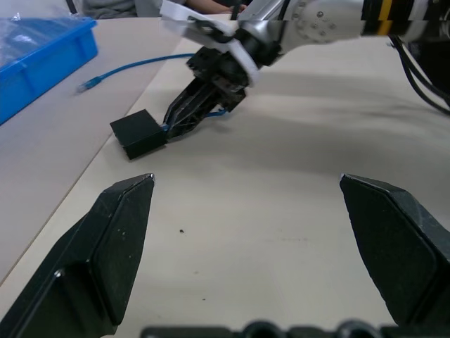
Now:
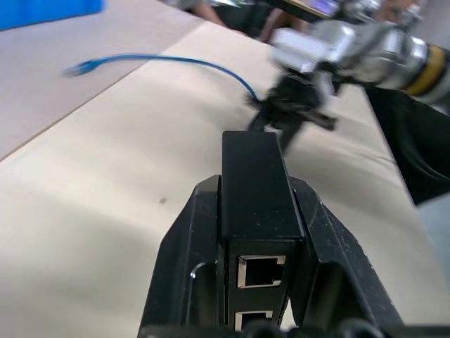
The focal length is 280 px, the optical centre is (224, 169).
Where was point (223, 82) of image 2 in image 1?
hidden
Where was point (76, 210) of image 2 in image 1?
hidden
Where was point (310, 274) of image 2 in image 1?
on the gripper
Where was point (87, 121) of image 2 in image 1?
[98, 172]
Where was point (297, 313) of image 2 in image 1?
on the gripper
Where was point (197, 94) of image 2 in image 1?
hidden
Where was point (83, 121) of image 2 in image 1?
[94, 173]
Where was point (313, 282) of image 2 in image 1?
on the gripper
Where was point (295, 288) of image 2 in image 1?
on the gripper
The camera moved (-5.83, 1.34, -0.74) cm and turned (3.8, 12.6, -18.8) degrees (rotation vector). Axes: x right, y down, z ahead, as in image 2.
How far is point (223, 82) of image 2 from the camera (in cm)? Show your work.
In image 1: hidden, so can't triangulate
Depth ≈ 41.6 cm
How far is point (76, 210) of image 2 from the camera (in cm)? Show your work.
In image 1: hidden, so can't triangulate
Depth ≈ 19.2 cm
